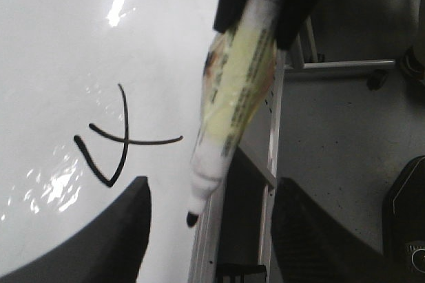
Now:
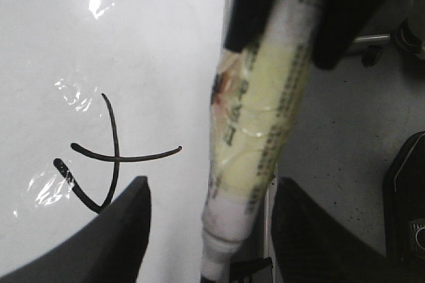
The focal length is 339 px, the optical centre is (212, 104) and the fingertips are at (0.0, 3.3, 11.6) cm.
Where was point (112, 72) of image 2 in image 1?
[128, 66]
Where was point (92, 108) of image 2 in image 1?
[109, 95]
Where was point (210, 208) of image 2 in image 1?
[196, 152]
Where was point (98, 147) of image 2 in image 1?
[112, 128]
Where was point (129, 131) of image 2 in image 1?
[138, 118]
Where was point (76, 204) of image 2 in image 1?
[89, 175]
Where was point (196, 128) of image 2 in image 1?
[197, 121]
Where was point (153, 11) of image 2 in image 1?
[168, 17]
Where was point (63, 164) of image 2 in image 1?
[81, 141]
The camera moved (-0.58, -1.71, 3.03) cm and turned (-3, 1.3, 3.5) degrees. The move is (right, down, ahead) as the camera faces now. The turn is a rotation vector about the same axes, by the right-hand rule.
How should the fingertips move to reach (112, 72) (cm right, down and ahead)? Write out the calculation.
Match in image 1: (128, 66)
Lens distortion: small
With the camera's turn undone = (128, 66) rotated by (3, -1.3, -3.5) degrees = (116, 53)
Parallax in y = 53 - 72 = -19 px
Pixels from centre = 53 - 104 = -51 px
Depth = (focal length * move down - pixels from centre * move ahead) / parallax = (339 * (-1.71) - (-51) * 3.03) / (-19) = (-579.69 - (-154.53)) / (-19) = -425.16 / (-19) = 22.4 cm
Right of the camera = (x - centre x) * depth / focal length = (112 - 212) * 22.4 / 339 = -6.6 cm
Down from the camera = (y - centre y) * depth / focal length = (72 - 104) * 22.4 / 339 = -2.1 cm
From the fingertips = (right, down, depth) - fingertips = (-6.6, -2.1, 22.4) - (0.0, 3.3, 11.6) = (-6.6, -5.4, 10.8) cm
Between the fingers? no
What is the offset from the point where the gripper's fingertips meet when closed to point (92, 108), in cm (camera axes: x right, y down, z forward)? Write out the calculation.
Match in image 1: (109, 95)
Lens distortion: small
With the camera's turn undone = (109, 95) rotated by (3, -1.3, -3.5) degrees = (99, 84)
Parallax in y = 84 - 108 = -24 px
Pixels from centre = 84 - 104 = -20 px
Depth = (focal length * move down - pixels from centre * move ahead) / parallax = (339 * (-1.71) - (-20) * 3.03) / (-24) = (-579.69 - (-60.6)) / (-24) = -519.09 / (-24) = 21.6 cm
Right of the camera = (x - centre x) * depth / focal length = (92 - 212) * 21.6 / 339 = -7.6 cm
Down from the camera = (y - centre y) * depth / focal length = (108 - 104) * 21.6 / 339 = 0.3 cm
From the fingertips = (right, down, depth) - fingertips = (-7.6, 0.3, 21.6) - (0.0, 3.3, 11.6) = (-7.6, -3.0, 10.0) cm
Between the fingers? no
